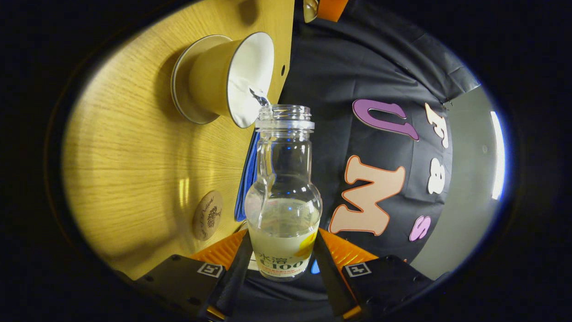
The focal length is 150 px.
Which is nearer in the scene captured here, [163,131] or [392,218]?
[163,131]

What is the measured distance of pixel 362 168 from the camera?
53.7 centimetres

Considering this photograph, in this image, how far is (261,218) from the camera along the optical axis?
0.10 metres

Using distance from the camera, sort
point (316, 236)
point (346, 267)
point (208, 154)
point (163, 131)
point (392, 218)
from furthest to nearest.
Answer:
1. point (392, 218)
2. point (208, 154)
3. point (316, 236)
4. point (163, 131)
5. point (346, 267)

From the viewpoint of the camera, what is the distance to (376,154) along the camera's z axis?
0.54 metres

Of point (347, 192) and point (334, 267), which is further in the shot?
point (347, 192)

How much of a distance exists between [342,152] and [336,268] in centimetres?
53.7

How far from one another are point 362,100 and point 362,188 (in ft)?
1.44

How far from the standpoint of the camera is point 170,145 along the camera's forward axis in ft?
0.36

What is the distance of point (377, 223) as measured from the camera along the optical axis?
0.50 metres

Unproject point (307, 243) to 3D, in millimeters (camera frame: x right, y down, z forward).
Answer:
(17, 74, 100)

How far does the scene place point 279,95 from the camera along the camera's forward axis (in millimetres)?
609

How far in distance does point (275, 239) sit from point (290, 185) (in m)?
0.05

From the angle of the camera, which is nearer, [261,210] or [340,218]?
[261,210]

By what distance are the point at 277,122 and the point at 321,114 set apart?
55.1 cm

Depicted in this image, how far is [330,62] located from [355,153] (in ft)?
1.92

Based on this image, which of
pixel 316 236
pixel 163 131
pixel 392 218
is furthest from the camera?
pixel 392 218

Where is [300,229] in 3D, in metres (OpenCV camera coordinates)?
(0.010, 0.054, 0.094)

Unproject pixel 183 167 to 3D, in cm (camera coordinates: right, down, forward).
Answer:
(-11.3, 0.7, 13.4)

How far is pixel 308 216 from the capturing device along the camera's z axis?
0.316 ft

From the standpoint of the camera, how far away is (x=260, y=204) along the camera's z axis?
9.7 cm

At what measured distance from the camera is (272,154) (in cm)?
9.5

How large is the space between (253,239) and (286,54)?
694 mm
